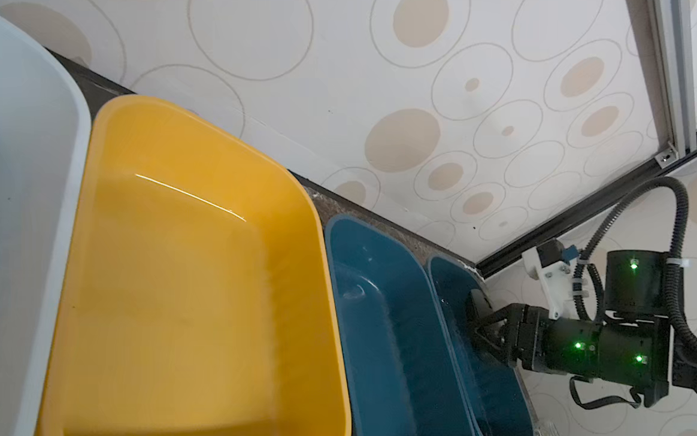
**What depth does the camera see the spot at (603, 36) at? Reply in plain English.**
In this image, the depth of the spot at (603, 36) is roughly 46.2 centimeters.

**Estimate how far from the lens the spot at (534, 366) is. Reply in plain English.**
The spot at (534, 366) has a depth from the camera of 39.2 centimeters.

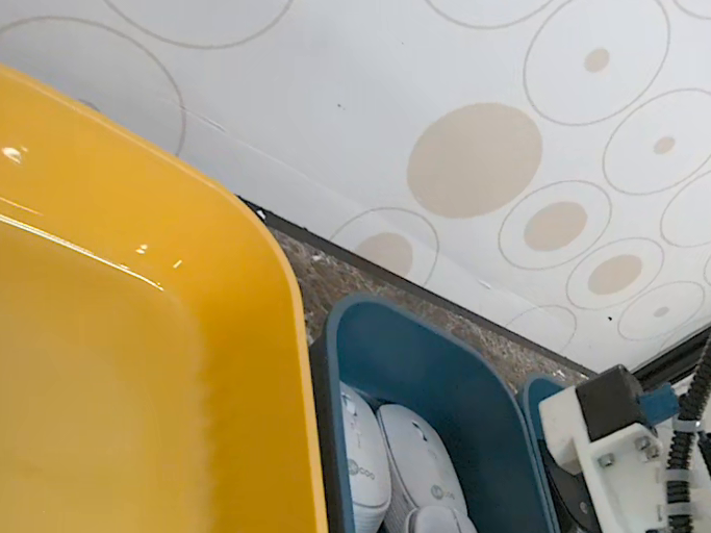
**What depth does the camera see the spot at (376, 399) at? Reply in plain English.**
In this image, the depth of the spot at (376, 399) is roughly 44.7 centimeters.

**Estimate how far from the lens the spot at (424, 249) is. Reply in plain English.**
The spot at (424, 249) has a depth from the camera of 60.1 centimeters.

